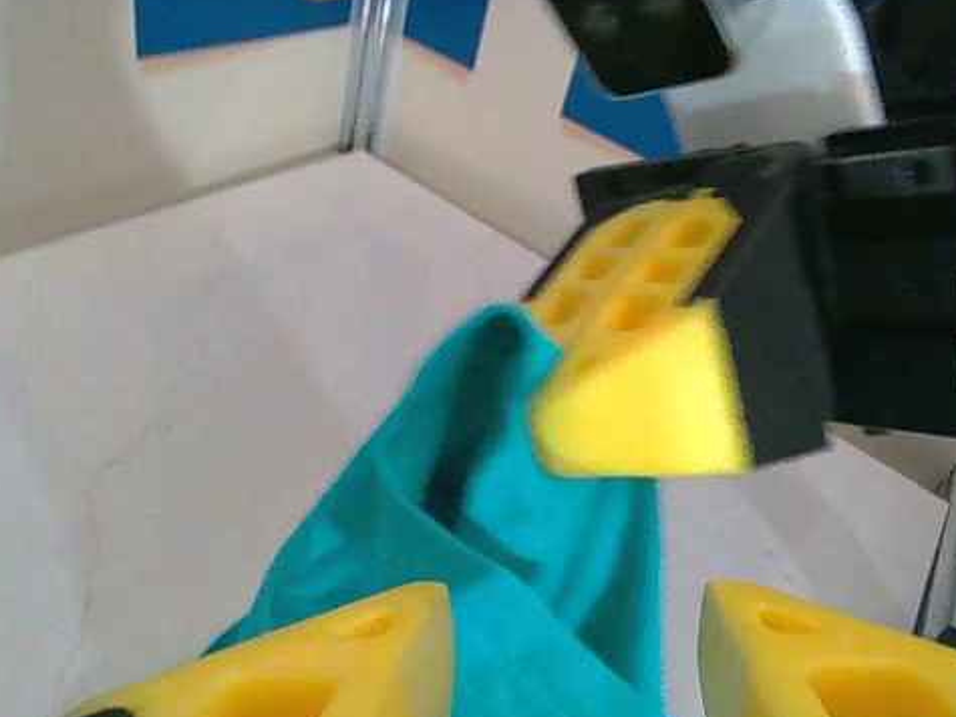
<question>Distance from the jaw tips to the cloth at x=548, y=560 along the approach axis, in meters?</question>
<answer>About 0.044 meters, forward only.</answer>
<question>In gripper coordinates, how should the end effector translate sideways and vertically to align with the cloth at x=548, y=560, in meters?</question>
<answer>The gripper should go 0.005 meters left and 0.031 meters down.</answer>
